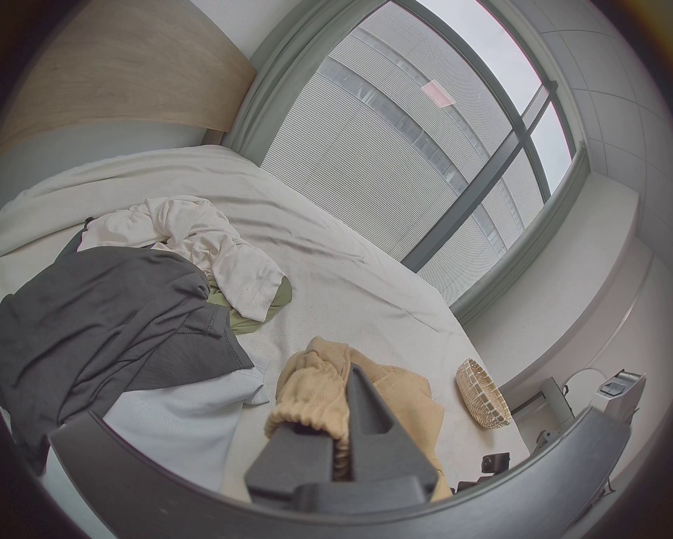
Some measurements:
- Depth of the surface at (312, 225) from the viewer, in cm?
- 71.0 centimetres.
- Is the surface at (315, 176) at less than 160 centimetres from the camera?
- Yes.
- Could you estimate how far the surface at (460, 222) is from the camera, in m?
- 1.201 metres.
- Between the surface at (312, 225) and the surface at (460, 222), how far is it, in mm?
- 1174 millimetres.
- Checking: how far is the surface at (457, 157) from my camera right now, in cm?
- 106.1 centimetres.
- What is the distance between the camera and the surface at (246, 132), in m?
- 0.797 metres.
